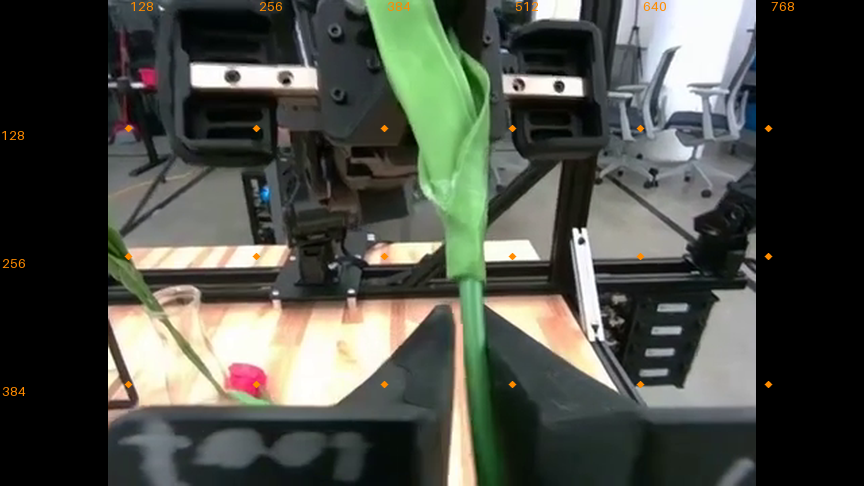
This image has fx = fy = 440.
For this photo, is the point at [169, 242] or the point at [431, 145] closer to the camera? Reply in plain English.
Going with the point at [431, 145].
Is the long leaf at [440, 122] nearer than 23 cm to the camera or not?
Yes.
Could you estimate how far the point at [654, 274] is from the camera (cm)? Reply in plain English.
It's roughly 66.5 cm from the lens.
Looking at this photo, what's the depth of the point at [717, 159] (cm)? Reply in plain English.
Somewhere near 387.6 cm.
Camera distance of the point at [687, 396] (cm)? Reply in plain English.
The point at [687, 396] sits about 157.2 cm away.
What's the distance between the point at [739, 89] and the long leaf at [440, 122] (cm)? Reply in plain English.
413.2 cm
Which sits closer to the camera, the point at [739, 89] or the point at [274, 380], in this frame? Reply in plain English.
The point at [274, 380] is closer.
